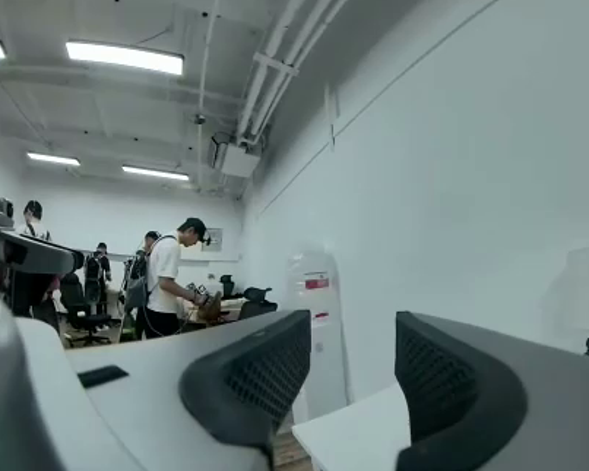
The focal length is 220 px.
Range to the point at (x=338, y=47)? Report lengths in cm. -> It's roughly 169.0 centimeters from the lens.
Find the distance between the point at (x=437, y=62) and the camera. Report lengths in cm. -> It's about 72.1 centimeters away.
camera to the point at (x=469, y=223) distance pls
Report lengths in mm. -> I'd say 629 millimeters.
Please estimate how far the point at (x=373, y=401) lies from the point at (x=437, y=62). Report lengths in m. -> I'd say 1.430 meters.
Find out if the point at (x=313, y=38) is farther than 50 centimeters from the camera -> yep
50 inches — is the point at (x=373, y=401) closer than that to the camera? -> yep
